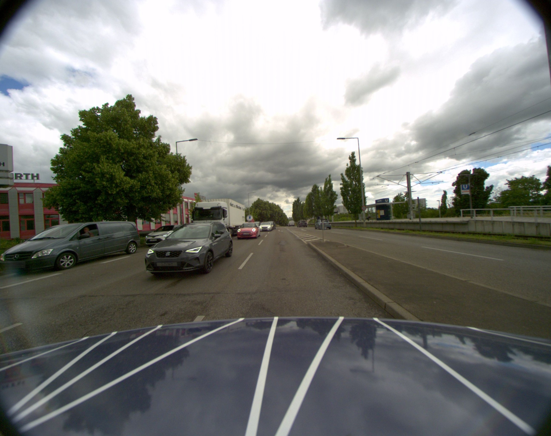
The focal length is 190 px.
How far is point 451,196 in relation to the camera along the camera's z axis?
56.2 meters

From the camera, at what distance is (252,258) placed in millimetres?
8419

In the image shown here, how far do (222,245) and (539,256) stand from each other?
11471 mm

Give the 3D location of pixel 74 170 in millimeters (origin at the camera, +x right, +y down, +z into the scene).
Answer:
(-14200, -3494, 13579)

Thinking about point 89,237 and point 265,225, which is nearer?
point 89,237

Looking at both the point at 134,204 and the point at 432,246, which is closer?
the point at 432,246

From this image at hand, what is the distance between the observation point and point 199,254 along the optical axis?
213 inches

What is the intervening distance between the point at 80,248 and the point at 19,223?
1156 inches

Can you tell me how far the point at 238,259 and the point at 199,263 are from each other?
3.13m

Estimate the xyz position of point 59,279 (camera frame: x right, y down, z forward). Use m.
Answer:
(-7.01, 1.91, 6.24)

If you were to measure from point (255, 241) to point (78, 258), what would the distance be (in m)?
9.60

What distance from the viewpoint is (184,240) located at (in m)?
7.37

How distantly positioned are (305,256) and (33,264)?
977 cm

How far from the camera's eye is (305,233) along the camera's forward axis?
22419mm

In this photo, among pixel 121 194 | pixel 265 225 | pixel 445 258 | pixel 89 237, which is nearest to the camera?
pixel 445 258

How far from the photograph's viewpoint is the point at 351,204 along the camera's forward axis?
83.7 ft

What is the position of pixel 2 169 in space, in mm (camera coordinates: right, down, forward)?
(-21578, -3990, 15229)

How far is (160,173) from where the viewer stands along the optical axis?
585 inches

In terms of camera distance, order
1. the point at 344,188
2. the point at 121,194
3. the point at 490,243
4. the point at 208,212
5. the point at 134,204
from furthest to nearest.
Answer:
the point at 344,188 > the point at 208,212 > the point at 134,204 > the point at 121,194 > the point at 490,243

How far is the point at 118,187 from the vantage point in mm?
12124

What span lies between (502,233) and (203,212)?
77.3 ft

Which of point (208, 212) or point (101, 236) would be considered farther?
point (208, 212)

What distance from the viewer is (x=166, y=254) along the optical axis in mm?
5155
